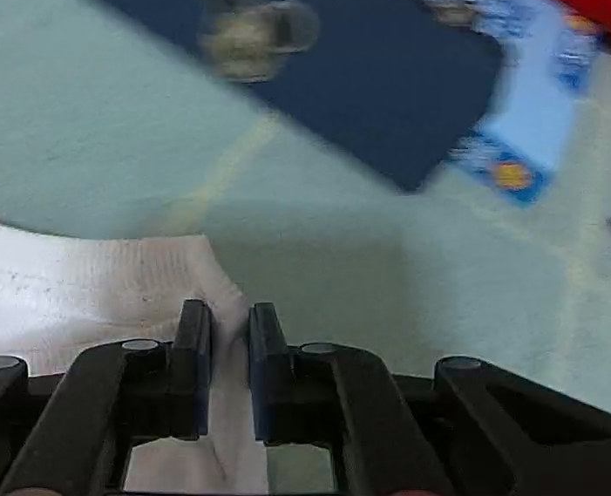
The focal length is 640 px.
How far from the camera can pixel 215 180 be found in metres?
0.238

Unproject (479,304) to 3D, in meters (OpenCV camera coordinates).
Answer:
(0.066, 0.022, 0.241)

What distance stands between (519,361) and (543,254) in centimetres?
5.6

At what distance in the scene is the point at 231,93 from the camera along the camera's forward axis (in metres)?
0.266

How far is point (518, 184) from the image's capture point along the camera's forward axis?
10.83 inches

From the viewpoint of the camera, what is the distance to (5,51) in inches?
9.57

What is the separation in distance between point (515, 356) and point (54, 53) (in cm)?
22.2

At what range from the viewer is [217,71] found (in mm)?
271

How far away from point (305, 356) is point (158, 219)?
0.130 m

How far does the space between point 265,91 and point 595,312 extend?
17.1 centimetres

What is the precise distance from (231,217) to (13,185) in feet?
0.258

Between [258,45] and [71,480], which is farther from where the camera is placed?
[258,45]

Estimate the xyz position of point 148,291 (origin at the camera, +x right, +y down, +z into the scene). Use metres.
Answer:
(-0.042, 0.012, 0.171)

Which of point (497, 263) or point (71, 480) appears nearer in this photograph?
point (71, 480)

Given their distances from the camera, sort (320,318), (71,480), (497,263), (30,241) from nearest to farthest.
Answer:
(71,480)
(30,241)
(320,318)
(497,263)

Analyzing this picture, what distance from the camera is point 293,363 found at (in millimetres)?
106

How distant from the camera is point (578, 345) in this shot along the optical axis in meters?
0.245

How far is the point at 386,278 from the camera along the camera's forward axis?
0.236m

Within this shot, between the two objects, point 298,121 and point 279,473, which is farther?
point 298,121

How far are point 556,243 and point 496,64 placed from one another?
0.086 m

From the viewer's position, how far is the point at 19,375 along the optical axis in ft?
0.280

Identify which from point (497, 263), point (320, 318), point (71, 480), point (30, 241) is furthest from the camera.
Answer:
point (497, 263)

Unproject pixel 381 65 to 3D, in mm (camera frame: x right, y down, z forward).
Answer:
(31, -71, 248)
